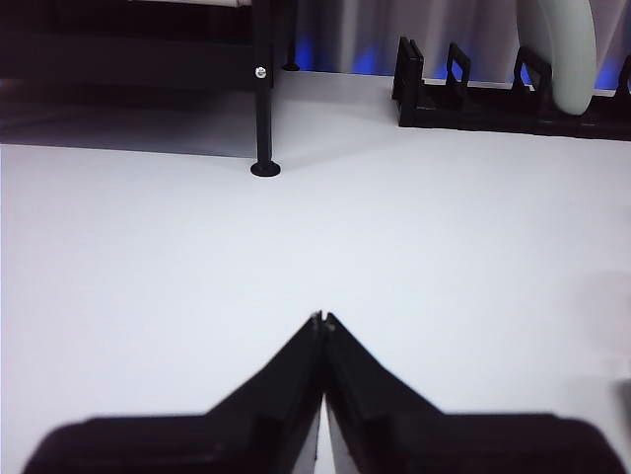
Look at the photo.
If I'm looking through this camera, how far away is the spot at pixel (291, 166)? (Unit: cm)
45.0
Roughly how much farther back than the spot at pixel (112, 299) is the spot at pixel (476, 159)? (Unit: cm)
19.8
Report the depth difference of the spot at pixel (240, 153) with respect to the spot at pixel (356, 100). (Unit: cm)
-15.5
